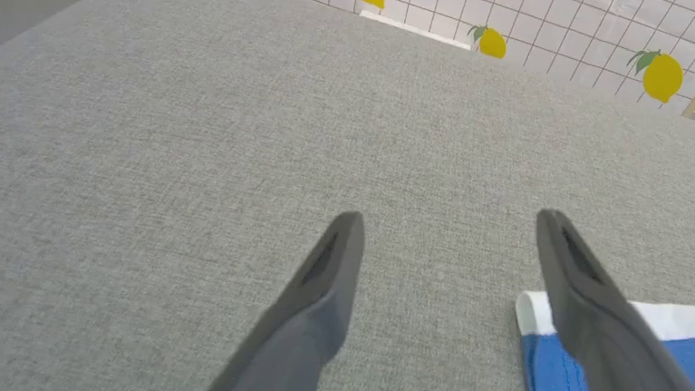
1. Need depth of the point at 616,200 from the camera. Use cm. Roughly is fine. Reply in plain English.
The point at 616,200 appears at a camera distance of 23 centimetres.
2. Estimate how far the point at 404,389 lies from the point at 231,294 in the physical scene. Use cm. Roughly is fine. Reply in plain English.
The point at 231,294 and the point at 404,389 sit about 7 centimetres from each other.
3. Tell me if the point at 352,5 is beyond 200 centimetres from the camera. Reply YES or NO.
NO
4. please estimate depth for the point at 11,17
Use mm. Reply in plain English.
From the viewpoint of this photo, the point at 11,17 is 938 millimetres away.
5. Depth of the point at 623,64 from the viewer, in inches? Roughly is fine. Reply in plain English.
Along the camera's viewing axis, the point at 623,64 is 30 inches out.
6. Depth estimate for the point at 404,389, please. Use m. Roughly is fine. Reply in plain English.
The estimated depth of the point at 404,389 from the camera is 0.16 metres.
